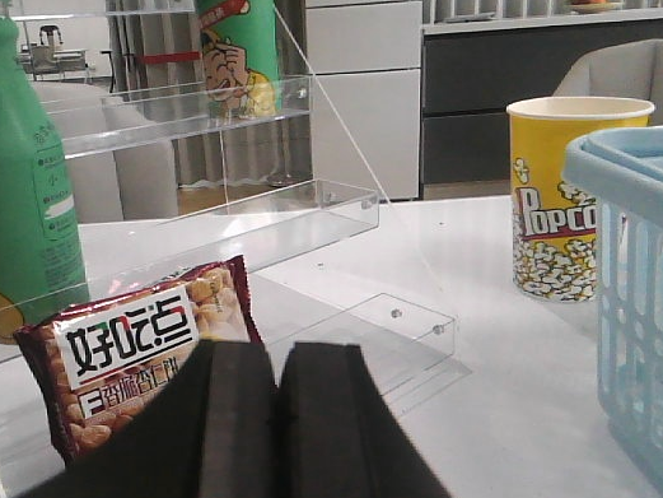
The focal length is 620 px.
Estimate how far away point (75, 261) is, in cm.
37.9
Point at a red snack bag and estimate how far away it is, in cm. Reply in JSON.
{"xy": [102, 355], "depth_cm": 34.2}
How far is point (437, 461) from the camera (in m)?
0.40
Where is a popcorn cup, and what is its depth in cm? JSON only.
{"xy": [554, 214], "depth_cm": 56.1}
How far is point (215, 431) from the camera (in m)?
0.09
